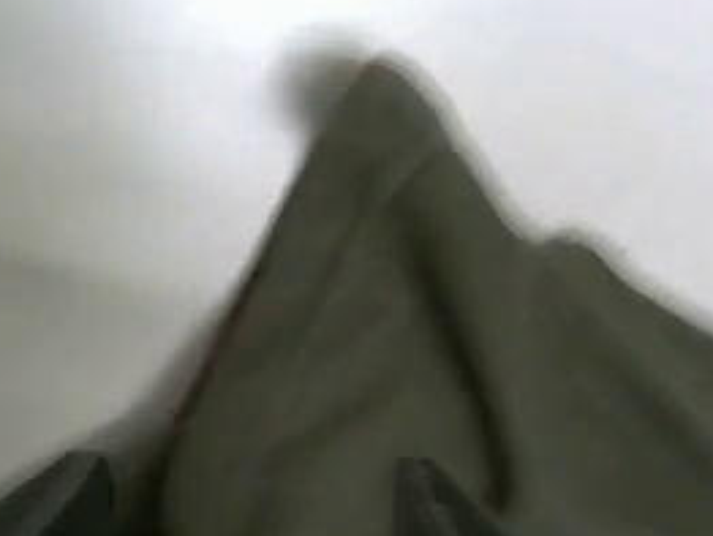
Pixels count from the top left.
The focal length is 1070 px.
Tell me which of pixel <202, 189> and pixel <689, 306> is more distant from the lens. Pixel <689, 306>
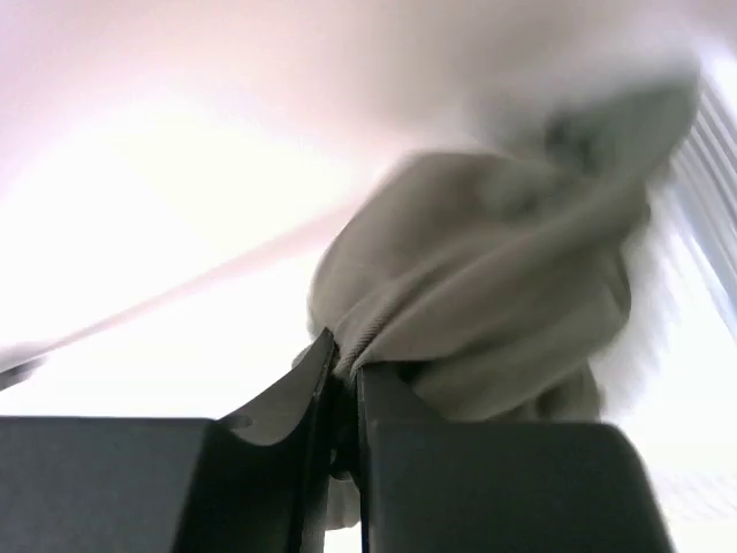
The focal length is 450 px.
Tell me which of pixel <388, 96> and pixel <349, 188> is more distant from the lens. Pixel <349, 188>
